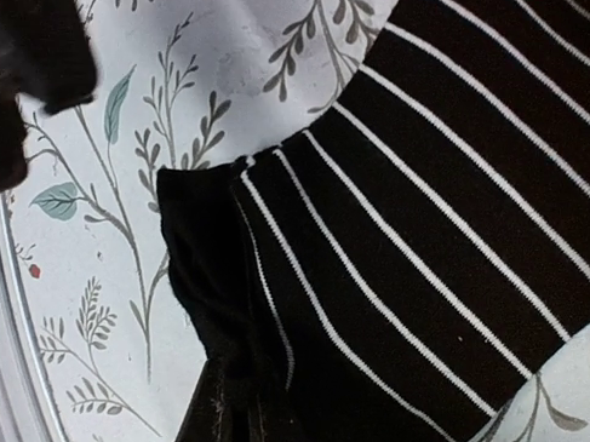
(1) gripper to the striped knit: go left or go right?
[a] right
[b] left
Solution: [a] right
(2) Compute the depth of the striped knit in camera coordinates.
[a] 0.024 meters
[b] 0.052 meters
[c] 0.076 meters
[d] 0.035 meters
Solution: [c] 0.076 meters
